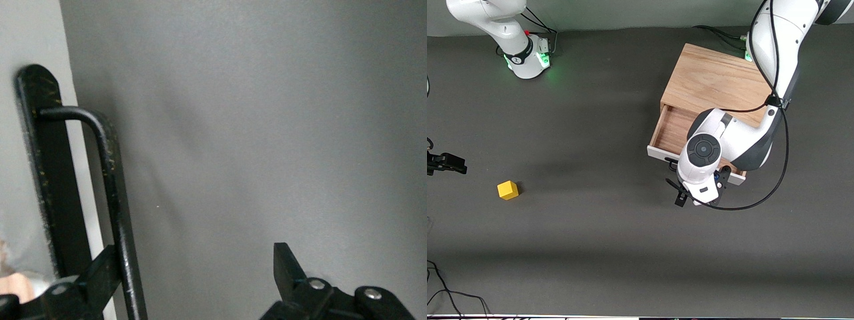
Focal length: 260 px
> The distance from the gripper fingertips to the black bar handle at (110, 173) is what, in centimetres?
7.9 cm
